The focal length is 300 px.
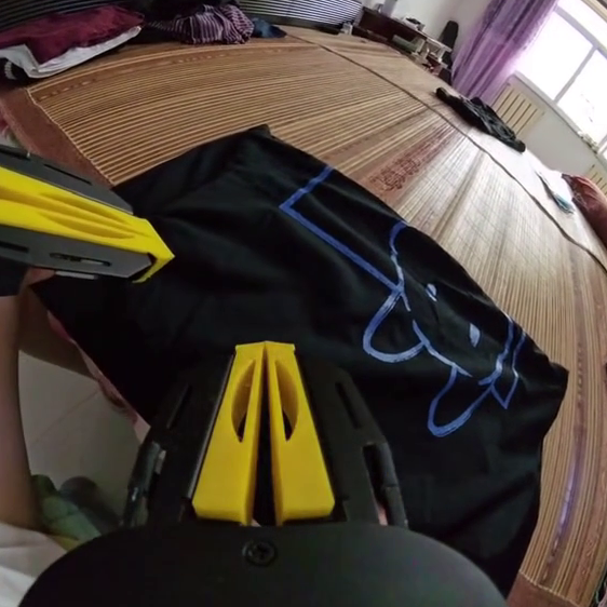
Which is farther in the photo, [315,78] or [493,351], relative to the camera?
[315,78]

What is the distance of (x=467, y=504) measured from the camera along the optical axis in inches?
11.05

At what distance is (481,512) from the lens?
276 mm

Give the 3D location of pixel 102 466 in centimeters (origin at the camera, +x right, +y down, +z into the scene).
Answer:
(-55.8, 46.7, 66.4)

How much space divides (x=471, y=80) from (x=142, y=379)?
532.5 centimetres

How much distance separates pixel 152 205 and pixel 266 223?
14.4cm

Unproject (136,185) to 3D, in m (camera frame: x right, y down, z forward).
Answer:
(-0.215, -0.158, 0.344)

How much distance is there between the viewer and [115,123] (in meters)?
0.406

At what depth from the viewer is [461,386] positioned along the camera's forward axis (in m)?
0.356

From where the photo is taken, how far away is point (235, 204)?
1.205 feet

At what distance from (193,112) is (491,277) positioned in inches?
26.24

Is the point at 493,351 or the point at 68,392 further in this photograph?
the point at 68,392

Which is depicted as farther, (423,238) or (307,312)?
(423,238)

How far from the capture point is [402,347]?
13.76 inches

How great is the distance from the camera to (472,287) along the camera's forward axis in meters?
0.468

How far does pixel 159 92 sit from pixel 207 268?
0.480 meters

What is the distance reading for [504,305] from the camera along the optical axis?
0.533 meters

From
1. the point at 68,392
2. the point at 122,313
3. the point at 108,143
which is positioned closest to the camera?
the point at 122,313

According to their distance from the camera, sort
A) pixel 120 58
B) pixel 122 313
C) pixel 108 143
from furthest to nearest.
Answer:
pixel 120 58, pixel 108 143, pixel 122 313

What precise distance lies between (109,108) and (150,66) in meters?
0.252

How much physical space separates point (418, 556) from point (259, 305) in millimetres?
287

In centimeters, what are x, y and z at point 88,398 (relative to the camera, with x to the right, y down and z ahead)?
(-63.5, 28.5, 73.3)

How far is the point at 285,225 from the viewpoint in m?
0.381
